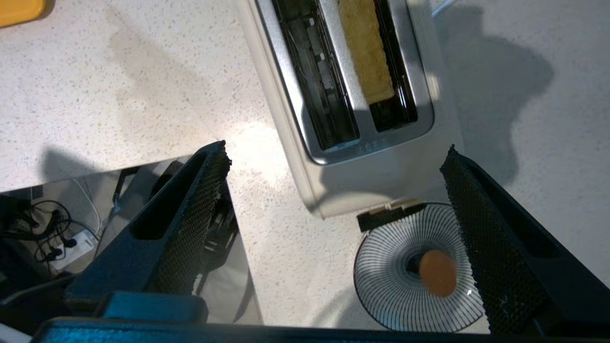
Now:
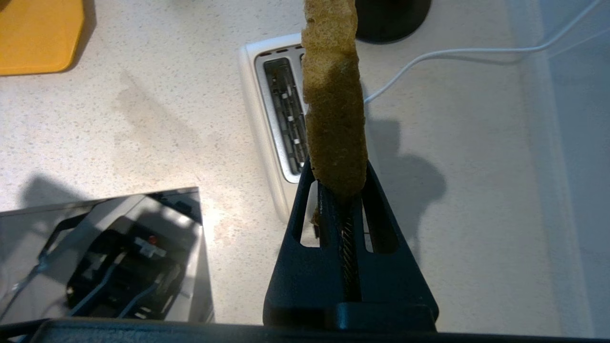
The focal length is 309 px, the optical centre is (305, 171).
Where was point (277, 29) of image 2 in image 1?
out of view
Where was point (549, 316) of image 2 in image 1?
out of view
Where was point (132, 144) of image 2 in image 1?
[136, 103]
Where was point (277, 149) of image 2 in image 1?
[295, 114]
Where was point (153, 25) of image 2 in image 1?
out of view
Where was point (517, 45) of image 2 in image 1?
out of view
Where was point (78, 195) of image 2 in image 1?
[94, 166]
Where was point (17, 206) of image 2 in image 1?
[40, 180]
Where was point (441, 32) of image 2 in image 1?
out of view
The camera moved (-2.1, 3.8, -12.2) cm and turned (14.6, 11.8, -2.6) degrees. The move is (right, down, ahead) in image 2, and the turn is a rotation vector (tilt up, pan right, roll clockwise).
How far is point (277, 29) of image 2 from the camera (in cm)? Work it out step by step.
Same point in image 1: out of view, so can't triangulate
Depth ≈ 50.6 cm
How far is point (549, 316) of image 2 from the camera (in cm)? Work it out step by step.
Same point in image 1: out of view, so can't triangulate
Depth ≈ 54.7 cm
